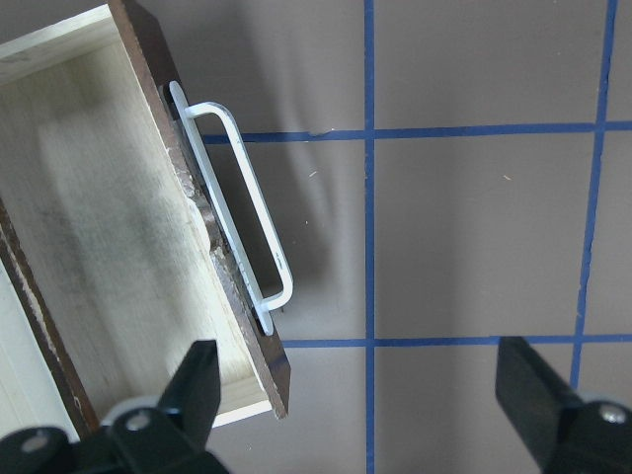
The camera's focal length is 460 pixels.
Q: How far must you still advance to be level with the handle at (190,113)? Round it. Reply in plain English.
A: Still 19 centimeters.
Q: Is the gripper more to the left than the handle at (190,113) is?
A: no
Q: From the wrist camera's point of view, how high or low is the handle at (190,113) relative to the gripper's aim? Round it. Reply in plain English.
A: Looks like 9 centimeters up.
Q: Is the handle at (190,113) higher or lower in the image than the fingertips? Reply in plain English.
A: In the image, the handle at (190,113) appears higher than the fingertips.
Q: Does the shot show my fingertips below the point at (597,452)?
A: No.
